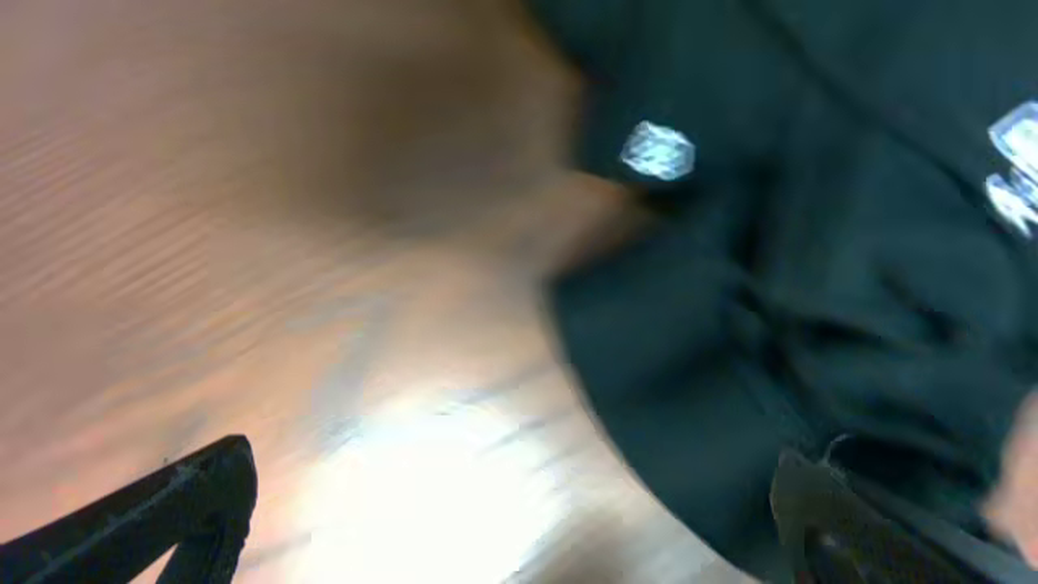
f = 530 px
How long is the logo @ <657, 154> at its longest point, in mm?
Approximately 27 millimetres.
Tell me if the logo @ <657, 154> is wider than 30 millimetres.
No.
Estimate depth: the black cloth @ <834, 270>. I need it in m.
Approximately 0.189 metres.
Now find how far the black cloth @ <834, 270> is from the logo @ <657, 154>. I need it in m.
Approximately 0.076 metres.
